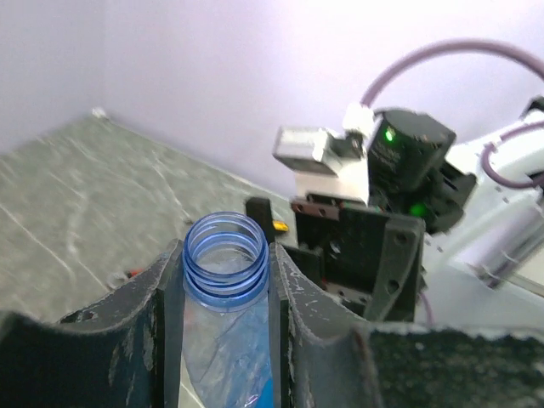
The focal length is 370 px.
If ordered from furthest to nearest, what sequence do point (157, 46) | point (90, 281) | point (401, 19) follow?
point (157, 46)
point (401, 19)
point (90, 281)

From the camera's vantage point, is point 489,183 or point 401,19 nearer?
point 489,183

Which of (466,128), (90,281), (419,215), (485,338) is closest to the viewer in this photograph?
(485,338)

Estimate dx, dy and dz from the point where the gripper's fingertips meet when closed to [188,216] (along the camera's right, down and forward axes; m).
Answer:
(-0.147, 0.006, 0.557)

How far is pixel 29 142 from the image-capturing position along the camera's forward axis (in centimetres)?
73.3

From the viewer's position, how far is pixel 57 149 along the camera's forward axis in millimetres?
745

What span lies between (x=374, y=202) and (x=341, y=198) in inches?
2.40

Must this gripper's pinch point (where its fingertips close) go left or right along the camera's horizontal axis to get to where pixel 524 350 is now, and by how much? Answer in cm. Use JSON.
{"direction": "right", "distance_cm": 4.0}

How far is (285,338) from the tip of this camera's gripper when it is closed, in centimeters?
11.7

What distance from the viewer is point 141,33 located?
794 millimetres

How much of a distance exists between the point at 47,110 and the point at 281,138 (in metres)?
0.70

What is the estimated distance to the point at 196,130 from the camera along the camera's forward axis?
882mm

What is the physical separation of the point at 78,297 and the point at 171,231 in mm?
199

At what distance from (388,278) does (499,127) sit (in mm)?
575

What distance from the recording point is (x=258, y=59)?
751 mm

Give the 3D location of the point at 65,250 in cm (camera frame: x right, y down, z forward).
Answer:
(-33.0, 7.4, 56.0)

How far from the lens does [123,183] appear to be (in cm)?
72.2

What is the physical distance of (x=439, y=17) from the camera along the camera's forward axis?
0.63 m

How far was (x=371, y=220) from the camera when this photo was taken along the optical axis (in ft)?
0.89

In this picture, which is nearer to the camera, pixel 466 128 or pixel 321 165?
pixel 321 165

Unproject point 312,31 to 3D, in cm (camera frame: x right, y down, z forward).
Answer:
(7.5, -32.3, 69.5)

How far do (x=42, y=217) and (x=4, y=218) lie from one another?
0.06 metres

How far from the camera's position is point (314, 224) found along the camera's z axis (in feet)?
1.03

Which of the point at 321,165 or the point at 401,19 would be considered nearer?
the point at 321,165

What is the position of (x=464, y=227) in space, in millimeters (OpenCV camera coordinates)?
(259, 32, 511)

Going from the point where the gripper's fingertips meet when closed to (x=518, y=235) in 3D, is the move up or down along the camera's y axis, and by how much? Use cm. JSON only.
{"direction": "down", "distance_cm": 4.3}

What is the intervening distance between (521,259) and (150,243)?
727 mm
